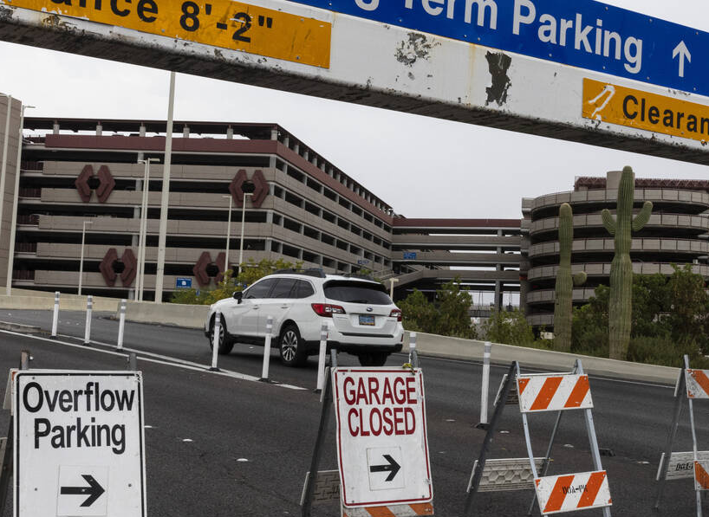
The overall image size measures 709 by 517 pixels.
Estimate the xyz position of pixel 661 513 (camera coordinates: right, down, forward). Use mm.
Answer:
(2483, 2063, 7244)

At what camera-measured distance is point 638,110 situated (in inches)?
310

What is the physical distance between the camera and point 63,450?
4908mm

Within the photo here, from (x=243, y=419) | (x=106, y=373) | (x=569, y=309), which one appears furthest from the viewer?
(x=569, y=309)

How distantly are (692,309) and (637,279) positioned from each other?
343 cm

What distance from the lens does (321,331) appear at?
46.0 ft

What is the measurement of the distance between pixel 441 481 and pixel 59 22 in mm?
4973

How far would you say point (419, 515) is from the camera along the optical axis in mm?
5878

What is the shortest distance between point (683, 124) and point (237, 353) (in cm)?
1368

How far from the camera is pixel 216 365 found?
15.9 meters

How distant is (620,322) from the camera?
2489 cm

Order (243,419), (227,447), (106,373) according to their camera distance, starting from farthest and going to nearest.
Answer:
(243,419)
(227,447)
(106,373)

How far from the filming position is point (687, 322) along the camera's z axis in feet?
156

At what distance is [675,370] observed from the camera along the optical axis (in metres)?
20.1

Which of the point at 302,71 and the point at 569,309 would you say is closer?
the point at 302,71

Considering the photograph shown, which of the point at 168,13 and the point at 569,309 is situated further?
the point at 569,309

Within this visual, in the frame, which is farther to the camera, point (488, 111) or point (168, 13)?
point (488, 111)

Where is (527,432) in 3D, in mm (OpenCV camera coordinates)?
(1247, 1254, 6445)

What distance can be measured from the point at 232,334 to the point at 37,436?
46.0ft

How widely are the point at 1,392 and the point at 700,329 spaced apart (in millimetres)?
44389

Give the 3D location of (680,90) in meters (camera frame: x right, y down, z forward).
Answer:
(3.08, -1.58, 8.27)

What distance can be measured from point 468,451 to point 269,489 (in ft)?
9.72

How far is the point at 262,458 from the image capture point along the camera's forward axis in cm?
846
